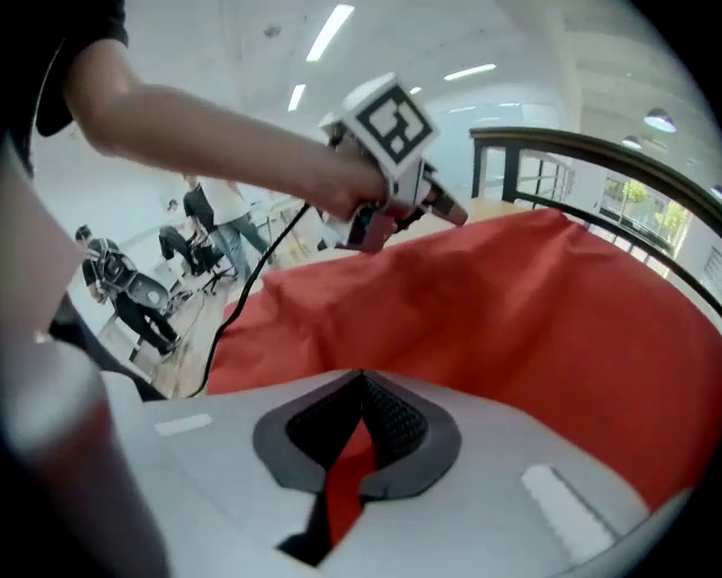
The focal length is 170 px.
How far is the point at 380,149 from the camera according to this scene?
0.374 feet

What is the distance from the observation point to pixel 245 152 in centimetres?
9.8

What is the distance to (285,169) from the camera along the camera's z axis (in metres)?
0.117

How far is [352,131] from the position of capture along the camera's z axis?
0.102 metres

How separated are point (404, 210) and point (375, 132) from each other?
0.245 ft

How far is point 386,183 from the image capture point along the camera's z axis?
0.137 m

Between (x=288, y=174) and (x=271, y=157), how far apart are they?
0.78 inches

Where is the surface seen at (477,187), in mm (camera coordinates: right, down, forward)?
(499, -430, 597)

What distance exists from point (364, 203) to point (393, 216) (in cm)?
3.1

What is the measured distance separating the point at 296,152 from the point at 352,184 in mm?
55

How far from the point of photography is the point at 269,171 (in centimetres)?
11.4

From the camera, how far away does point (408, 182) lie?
0.460 ft

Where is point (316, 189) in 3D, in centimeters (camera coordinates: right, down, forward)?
(-4.1, -8.7, 13.6)

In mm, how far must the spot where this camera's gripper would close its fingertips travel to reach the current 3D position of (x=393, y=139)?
175

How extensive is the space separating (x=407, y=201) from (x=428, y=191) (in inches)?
1.47

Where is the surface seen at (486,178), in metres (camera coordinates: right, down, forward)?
(0.548, -0.479, 0.582)

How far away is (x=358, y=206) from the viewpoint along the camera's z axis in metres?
0.161

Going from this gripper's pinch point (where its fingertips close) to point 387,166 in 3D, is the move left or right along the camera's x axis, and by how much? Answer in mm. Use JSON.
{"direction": "right", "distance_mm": 27}

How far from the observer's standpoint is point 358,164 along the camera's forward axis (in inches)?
5.04

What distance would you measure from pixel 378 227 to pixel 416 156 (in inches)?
3.08

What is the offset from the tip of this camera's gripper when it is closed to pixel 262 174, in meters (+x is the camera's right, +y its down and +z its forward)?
(-0.075, -0.146, 0.007)
